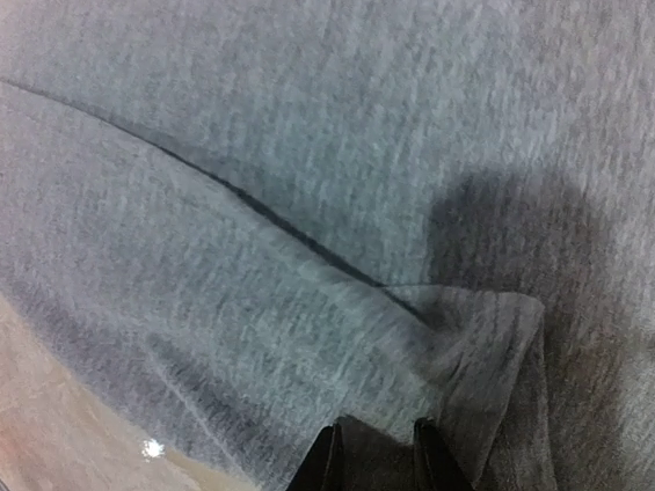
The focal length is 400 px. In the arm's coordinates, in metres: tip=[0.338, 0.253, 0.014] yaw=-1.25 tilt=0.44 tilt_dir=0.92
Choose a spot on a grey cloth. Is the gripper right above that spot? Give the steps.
Grey cloth: pixel (487, 334)
Spot straight below the gripper: (378, 442)
Gap right in the picture ≈ 0.025 m
Gap up in the picture ≈ 0.031 m
Picture right, in the arm's axes = (cos(yaw), sin(yaw)) = (cos(-1.25), sin(-1.25)) = (0.315, -0.949)
Picture up, in the arm's axes = (-sin(yaw), cos(yaw)) = (0.949, 0.315)
Move = gap right · picture right + gap up · picture up = 0.025 · (0.315, -0.949) + 0.031 · (0.949, 0.315) = (0.037, -0.014) m
New position = tip + move = (0.338, 0.253) + (0.037, -0.014) = (0.375, 0.239) m
Length of the move = √(0.037² + (-0.014)²) = 0.040 m
Lined up (within 0.02 m)? 0.040 ≥ 0.02, so no
